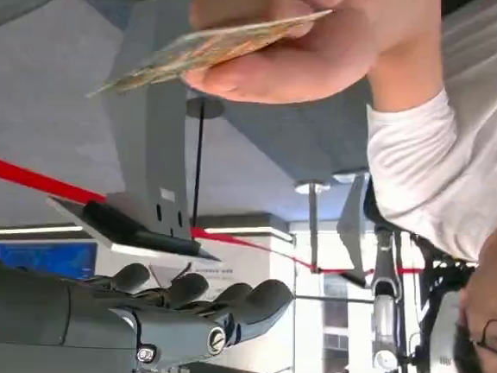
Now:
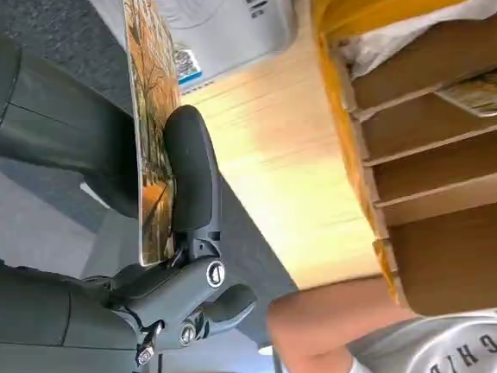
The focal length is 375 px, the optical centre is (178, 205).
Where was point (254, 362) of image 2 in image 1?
[290, 202]
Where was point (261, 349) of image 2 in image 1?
[298, 187]
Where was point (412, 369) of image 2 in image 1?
[491, 104]
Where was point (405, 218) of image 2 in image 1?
out of view
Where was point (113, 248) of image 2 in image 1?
[147, 30]
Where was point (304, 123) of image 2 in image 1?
out of view
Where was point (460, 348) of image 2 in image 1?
out of view
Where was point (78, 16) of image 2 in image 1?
out of view
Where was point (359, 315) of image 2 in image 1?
out of view
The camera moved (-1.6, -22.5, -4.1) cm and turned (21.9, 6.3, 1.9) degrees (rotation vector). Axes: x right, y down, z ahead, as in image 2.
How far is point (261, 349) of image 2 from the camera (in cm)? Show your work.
In image 1: (298, 187)
Lens distortion: small
Corrected for the turn = (298, 187) rotated by (-21.9, -6.3, -1.9) degrees = (260, 330)
Parallax in y = 330 - 349 = -19 px
Pixels from centre = 330 - 205 = 125 px
Depth = (focal length × move down - pixels from centre × move ahead) / parallax = (375 × (-22.5) - 125 × (-4.1)) / (-19) = (-8437.5 - (-512.5)) / (-19) = -7925 / (-19) = 417.1 cm
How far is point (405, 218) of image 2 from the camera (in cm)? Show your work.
In image 1: out of view, so can't triangulate
Depth by eye ≈ 24.1 cm
